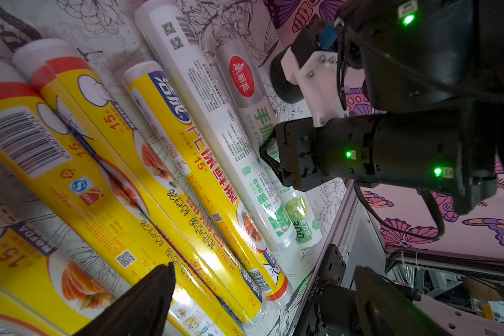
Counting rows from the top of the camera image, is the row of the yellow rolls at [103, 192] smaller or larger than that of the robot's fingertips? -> smaller
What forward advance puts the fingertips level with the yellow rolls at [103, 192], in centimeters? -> 5.8
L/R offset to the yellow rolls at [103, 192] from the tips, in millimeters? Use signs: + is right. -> -120
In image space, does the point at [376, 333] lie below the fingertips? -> yes
